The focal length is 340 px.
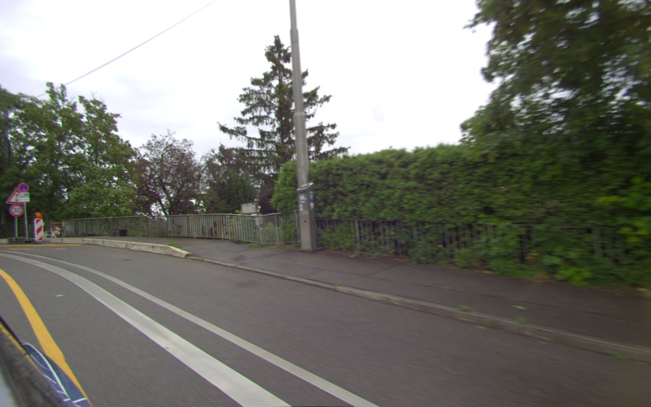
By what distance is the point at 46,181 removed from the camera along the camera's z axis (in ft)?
71.4

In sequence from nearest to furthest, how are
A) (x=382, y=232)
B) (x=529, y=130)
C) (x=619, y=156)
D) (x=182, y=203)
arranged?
(x=619, y=156)
(x=529, y=130)
(x=382, y=232)
(x=182, y=203)

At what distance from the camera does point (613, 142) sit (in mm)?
4978

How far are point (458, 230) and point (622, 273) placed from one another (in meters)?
2.56

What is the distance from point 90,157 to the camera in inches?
1025

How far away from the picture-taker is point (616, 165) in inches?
201

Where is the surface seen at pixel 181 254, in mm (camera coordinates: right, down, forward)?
(-3991, 1455, 9746)

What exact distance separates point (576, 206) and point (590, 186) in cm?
35

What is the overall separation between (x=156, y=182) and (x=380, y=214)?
13202mm

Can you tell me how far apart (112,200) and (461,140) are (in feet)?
69.5

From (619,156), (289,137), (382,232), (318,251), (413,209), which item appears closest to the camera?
(619,156)

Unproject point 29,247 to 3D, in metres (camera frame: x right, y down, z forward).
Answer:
(-12.97, 1.94, 15.09)

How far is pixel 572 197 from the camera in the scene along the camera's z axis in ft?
18.0

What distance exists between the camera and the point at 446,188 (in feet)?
22.5

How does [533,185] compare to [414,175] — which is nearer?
[533,185]

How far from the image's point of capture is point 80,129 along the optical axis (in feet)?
75.5

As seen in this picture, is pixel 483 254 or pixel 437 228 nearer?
pixel 483 254

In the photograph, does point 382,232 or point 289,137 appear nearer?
point 382,232

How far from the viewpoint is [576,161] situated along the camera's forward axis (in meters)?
5.33

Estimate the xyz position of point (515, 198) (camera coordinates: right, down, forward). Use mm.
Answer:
(3472, -69, 6008)

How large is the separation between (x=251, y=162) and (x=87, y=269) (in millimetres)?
13693

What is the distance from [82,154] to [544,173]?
1231 inches

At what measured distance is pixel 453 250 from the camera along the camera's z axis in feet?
22.8
